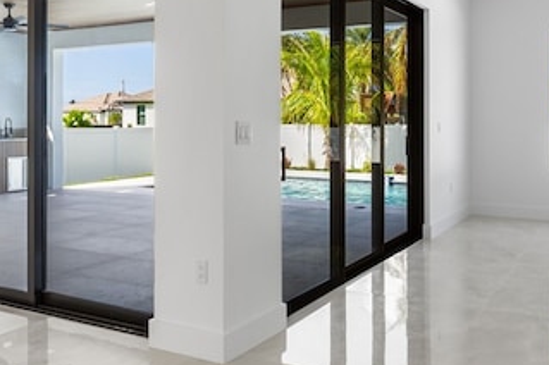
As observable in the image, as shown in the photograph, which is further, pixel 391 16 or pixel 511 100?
pixel 511 100

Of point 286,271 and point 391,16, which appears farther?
point 391,16

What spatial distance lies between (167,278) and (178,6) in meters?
1.48

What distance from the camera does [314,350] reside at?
3.23 metres

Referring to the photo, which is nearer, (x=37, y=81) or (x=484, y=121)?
(x=37, y=81)

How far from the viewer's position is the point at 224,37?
3.03 meters

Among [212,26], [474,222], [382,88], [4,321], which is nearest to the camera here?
[212,26]

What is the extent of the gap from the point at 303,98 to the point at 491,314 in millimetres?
1929

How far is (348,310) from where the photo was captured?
384 centimetres

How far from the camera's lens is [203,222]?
3.18m

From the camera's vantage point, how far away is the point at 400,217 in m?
5.64

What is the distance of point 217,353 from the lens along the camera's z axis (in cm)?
315

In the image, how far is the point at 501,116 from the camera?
6.99m

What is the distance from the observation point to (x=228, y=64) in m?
3.06

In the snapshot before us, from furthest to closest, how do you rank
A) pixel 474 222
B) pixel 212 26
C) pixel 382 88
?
pixel 474 222 > pixel 382 88 > pixel 212 26

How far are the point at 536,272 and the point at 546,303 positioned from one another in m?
0.81

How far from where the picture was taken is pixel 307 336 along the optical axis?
11.3 feet

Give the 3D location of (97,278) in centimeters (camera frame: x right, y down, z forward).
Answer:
(-120, 64, 438)

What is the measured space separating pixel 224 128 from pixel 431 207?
3.44 m

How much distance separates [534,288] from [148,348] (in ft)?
8.67

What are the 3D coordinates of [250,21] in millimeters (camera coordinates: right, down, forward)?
(-128, -899, 3207)

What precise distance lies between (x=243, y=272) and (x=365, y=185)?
6.32ft

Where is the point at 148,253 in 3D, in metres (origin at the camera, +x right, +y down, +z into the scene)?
(-0.93, 0.53, 4.72)
